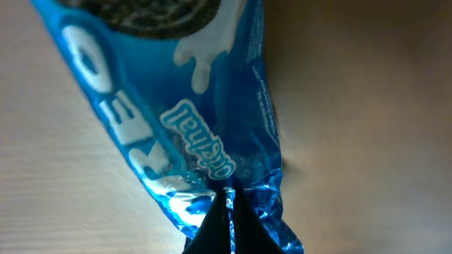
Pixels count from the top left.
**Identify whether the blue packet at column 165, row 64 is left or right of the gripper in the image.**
left

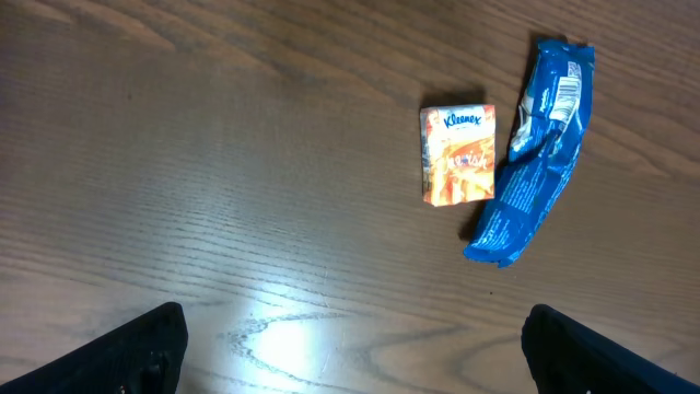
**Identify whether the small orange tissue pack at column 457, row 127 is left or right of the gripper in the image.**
right

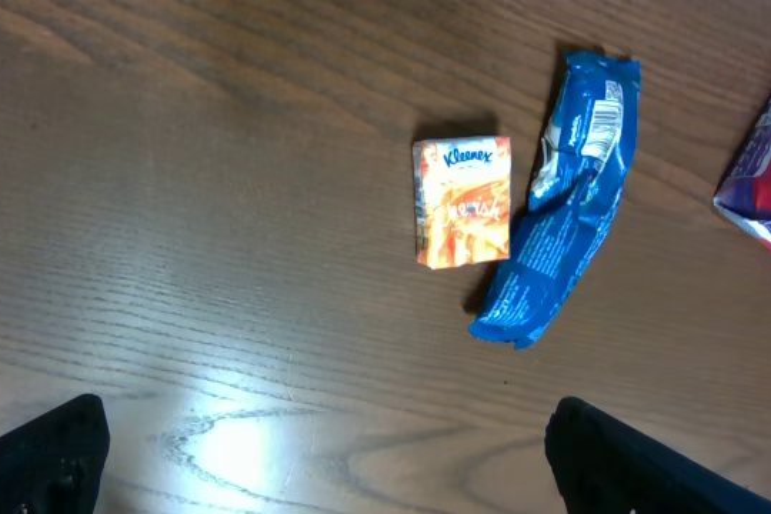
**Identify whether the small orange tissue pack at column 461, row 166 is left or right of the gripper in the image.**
right

